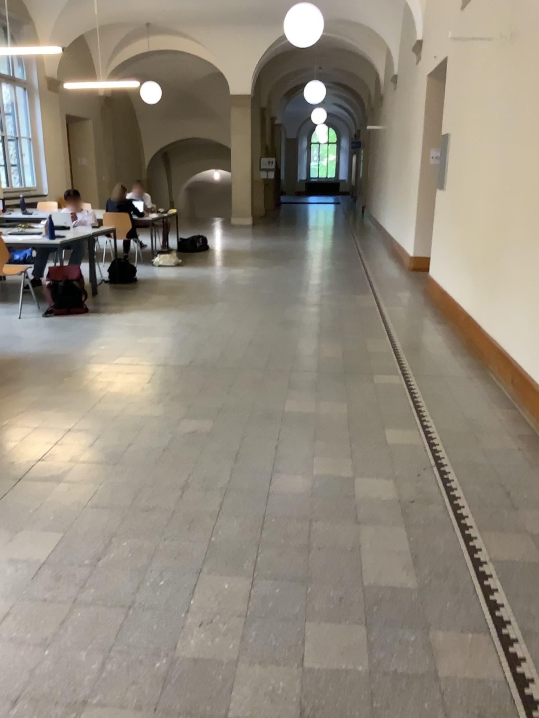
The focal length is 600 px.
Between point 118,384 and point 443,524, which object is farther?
point 118,384

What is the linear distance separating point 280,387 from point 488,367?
5.22 feet

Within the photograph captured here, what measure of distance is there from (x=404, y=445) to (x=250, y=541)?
1232mm

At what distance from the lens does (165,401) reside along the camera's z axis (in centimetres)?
396

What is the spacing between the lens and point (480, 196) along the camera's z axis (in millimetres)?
4895

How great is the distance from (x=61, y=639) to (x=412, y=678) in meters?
1.10

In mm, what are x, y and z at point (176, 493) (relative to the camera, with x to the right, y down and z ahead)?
(-430, 671, 2811)

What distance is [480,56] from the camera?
469 centimetres

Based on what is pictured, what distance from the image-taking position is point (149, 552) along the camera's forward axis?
93.0 inches

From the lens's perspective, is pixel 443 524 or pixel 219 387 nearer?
pixel 443 524

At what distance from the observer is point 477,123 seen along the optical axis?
16.0 feet

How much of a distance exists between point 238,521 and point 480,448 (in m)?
1.48

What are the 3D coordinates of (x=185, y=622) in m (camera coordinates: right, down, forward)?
(-0.28, 0.90, 1.99)

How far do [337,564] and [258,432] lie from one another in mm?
1293

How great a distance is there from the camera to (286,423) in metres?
3.63

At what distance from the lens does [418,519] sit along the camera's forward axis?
8.57 feet

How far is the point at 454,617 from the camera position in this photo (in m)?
2.03

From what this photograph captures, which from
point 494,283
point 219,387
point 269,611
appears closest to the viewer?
point 269,611

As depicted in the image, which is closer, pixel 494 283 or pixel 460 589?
pixel 460 589

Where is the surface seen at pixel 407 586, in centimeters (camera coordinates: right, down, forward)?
(51, 86, 218)

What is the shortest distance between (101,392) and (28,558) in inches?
72.7

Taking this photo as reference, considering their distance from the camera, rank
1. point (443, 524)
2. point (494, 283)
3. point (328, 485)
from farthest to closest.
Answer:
point (494, 283), point (328, 485), point (443, 524)

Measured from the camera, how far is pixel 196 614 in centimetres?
203
